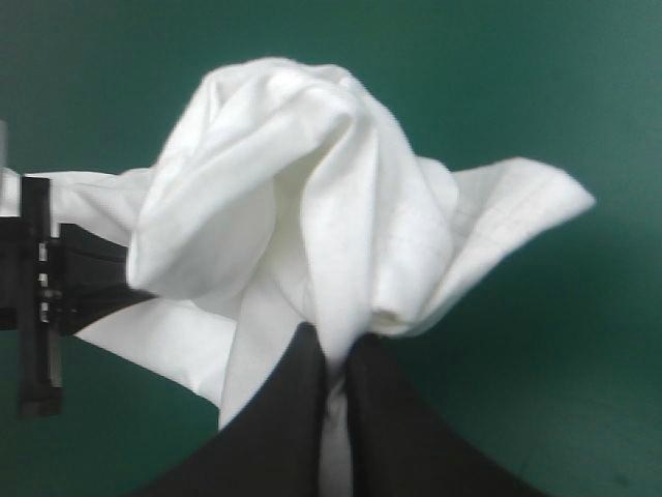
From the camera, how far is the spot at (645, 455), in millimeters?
191
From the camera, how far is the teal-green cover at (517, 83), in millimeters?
229
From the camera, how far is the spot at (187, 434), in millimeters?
342
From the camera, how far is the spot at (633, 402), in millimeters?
195
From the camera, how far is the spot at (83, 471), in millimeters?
412
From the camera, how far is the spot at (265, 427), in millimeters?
76
